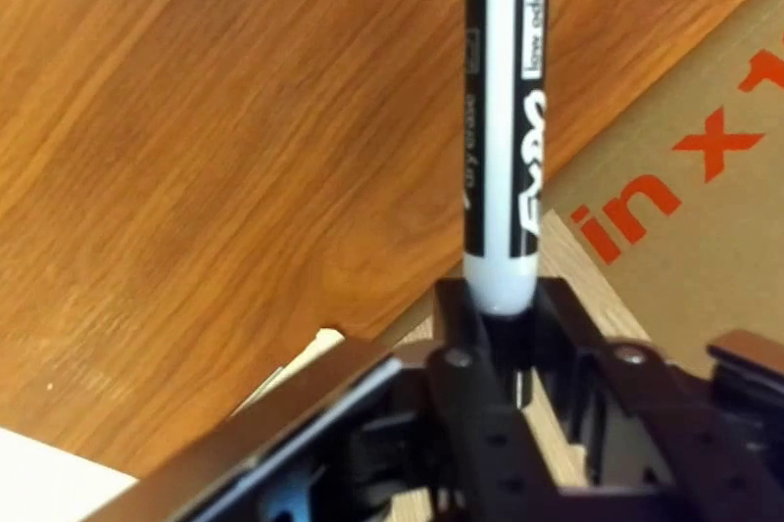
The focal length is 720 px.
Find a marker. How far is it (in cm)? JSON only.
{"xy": [507, 107], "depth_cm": 14.3}
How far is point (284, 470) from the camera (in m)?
0.10
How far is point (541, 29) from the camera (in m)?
0.14
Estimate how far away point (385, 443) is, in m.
0.12
